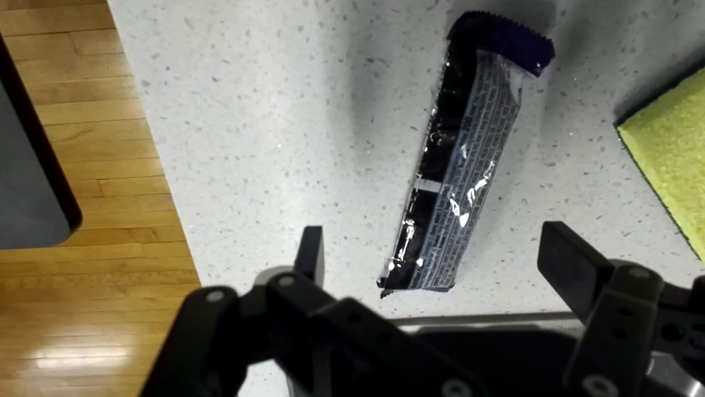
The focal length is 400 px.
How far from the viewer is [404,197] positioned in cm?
22.4

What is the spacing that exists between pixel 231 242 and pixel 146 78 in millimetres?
101

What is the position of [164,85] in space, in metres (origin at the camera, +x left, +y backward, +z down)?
(0.094, -0.197, -0.053)

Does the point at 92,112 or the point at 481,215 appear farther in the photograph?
the point at 92,112

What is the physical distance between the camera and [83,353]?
1623mm

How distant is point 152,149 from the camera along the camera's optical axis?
117.4cm

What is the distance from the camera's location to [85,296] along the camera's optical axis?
57.75 inches

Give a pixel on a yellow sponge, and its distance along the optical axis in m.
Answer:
(671, 154), 0.186 m

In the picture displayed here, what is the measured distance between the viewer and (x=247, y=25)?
0.602 ft

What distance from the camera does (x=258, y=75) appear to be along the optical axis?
0.19 metres

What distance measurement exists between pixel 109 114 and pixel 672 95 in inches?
50.14

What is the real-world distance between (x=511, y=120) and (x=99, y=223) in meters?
1.45

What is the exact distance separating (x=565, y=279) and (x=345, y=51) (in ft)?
0.44

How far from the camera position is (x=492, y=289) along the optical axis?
0.25 m

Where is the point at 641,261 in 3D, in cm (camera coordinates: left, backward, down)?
(-17.0, -24.0, 4.0)

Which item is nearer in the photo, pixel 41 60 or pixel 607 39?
pixel 607 39

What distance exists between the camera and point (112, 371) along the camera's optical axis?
1.67 metres

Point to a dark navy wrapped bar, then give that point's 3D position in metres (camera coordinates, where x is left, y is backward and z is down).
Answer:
(463, 165), at (-0.052, -0.194, -0.014)

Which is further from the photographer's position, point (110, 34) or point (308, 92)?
point (110, 34)
